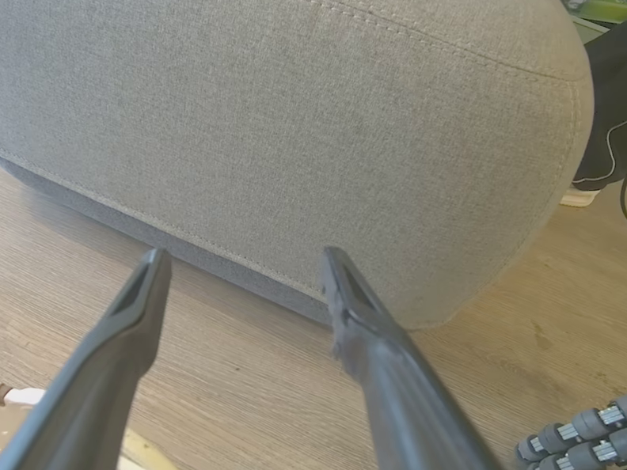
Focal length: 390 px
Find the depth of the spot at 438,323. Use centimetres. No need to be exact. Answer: Around 37 cm.
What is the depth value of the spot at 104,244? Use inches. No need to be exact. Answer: Around 18 in.
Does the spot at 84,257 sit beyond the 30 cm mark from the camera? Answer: Yes.
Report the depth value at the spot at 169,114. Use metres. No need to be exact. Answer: Around 0.27 m.
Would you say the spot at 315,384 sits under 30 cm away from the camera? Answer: No.
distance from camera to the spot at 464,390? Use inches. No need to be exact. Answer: Around 19 in.
